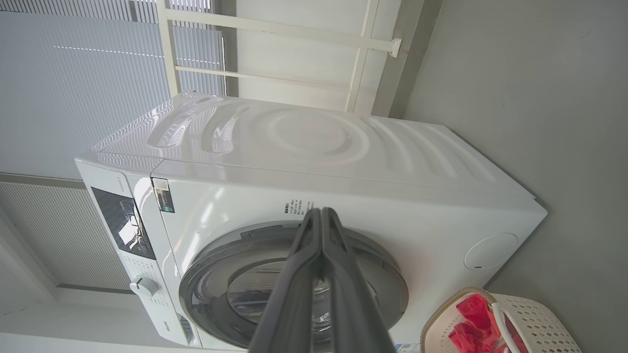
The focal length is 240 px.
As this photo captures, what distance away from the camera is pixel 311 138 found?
0.574 meters

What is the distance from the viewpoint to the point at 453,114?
76.5 cm

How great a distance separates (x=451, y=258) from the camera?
47.1 centimetres

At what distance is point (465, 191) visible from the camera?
0.449 meters

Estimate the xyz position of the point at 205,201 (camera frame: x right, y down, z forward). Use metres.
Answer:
(-0.175, 0.009, 0.390)

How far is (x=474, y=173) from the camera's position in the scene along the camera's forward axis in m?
0.525

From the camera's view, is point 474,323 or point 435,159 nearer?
point 474,323

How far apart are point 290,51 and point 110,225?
1040 millimetres

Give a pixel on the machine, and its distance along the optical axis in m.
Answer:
(343, 147), 0.560 m

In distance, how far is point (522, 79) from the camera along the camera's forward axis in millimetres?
522

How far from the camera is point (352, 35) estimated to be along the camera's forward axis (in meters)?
1.066

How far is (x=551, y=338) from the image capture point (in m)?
0.349

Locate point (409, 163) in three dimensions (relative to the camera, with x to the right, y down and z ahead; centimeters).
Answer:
(21.5, -7.3, 53.0)

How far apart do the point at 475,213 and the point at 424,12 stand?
0.885 meters

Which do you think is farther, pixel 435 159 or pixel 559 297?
pixel 435 159

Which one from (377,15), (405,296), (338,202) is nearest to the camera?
(338,202)

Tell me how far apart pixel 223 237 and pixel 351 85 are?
103.5cm

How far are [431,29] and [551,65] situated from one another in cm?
60.8
